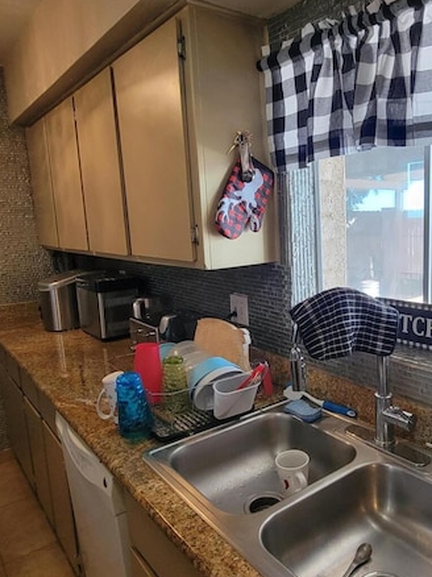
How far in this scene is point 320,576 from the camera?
2.98 ft

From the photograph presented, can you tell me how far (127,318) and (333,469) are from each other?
4.76ft

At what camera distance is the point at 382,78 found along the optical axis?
1.04 m

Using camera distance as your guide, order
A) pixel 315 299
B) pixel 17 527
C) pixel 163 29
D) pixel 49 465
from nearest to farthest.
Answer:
1. pixel 315 299
2. pixel 163 29
3. pixel 49 465
4. pixel 17 527

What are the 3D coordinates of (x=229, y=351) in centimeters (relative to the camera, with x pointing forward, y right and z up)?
(159, 6, -22)

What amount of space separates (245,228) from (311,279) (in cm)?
27

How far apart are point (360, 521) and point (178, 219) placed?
1.00 meters

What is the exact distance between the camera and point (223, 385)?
1330 millimetres

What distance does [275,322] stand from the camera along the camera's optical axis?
1582mm

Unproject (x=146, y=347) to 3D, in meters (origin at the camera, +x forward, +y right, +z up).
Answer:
(1.50, -0.21, -0.19)

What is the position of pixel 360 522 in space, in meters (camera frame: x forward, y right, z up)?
(1.00, 0.34, -0.54)

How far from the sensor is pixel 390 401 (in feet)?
3.56

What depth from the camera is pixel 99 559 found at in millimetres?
1487

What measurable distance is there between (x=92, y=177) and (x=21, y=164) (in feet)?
3.63

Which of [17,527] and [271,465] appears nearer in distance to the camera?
[271,465]

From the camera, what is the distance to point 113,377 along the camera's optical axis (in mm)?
1448

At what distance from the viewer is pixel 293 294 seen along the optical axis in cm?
148

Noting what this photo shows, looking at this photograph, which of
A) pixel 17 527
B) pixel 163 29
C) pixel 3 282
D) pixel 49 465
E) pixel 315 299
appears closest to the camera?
pixel 315 299

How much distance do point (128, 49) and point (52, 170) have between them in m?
1.10

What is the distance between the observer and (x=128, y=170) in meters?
1.75

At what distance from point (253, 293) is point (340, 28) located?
2.93ft

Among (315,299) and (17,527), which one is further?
(17,527)

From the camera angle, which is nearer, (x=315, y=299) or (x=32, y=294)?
(x=315, y=299)
